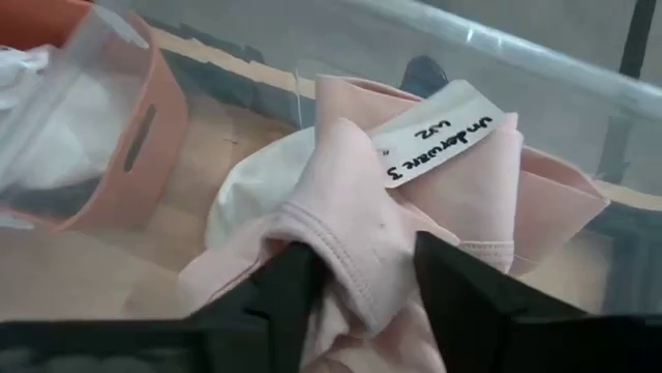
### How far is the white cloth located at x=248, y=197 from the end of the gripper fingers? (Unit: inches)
5.6 inches.

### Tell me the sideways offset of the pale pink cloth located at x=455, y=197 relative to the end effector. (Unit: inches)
1.2 inches to the right.

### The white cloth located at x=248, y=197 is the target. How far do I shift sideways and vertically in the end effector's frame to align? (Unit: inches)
2.8 inches to the left; 1.2 inches down.

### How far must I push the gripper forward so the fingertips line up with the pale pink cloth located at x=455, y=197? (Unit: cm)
1.0 centimeters.

